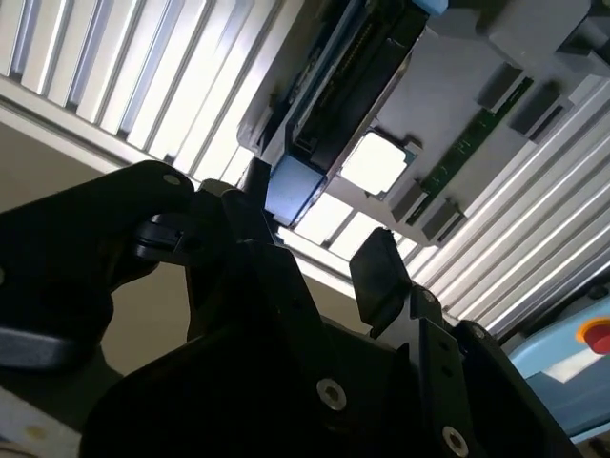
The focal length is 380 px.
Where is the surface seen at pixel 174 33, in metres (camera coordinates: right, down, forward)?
(-0.094, -0.141, 0.274)

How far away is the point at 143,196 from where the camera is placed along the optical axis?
9.3 cm

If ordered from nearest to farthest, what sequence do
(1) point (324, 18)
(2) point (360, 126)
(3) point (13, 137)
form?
1. (2) point (360, 126)
2. (1) point (324, 18)
3. (3) point (13, 137)

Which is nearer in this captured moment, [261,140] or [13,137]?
[261,140]

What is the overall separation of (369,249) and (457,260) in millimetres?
261

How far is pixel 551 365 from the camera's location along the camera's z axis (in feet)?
1.309

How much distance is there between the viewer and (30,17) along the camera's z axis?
27.0 cm

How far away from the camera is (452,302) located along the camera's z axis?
0.407 metres

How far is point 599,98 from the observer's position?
28.8cm

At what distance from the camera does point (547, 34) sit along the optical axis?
0.142 meters

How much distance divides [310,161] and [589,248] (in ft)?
1.154

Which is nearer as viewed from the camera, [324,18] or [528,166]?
[324,18]

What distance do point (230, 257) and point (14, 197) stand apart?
359mm

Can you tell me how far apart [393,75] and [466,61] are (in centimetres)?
17.2

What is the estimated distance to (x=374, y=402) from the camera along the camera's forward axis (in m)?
0.076

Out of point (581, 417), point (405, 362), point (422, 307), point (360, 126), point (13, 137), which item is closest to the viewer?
point (405, 362)

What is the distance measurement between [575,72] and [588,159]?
0.269ft

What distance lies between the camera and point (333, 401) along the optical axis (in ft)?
0.210

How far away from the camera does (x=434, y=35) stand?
0.264 meters

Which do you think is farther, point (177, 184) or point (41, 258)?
point (177, 184)

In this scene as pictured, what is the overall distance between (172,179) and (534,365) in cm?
43.8

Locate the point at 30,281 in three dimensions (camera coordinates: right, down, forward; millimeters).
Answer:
(-45, 9, 62)

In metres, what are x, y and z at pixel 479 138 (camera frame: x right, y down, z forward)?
(0.134, -0.067, 0.285)
